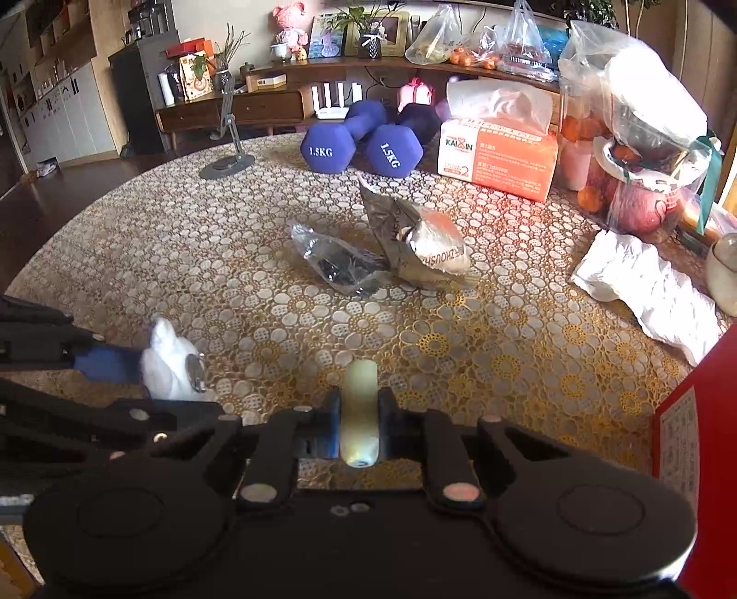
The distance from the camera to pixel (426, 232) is 0.200 meters.
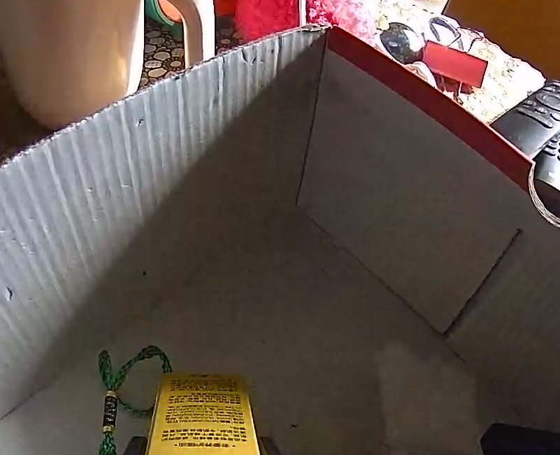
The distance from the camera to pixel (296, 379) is 0.214 meters.
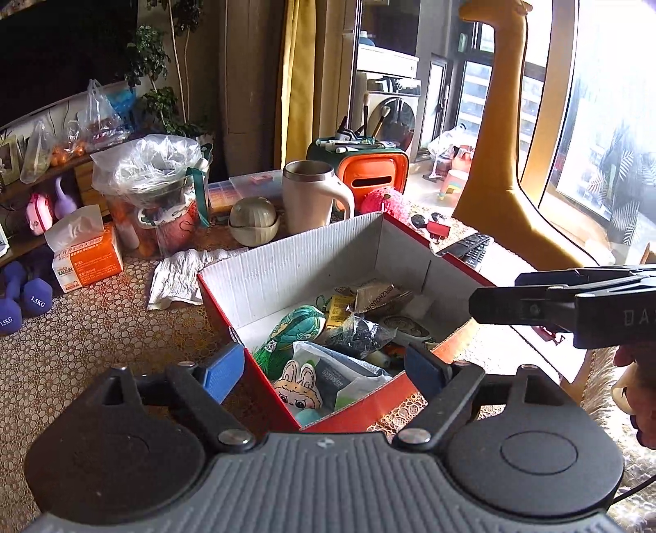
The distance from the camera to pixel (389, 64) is 1.635 meters.
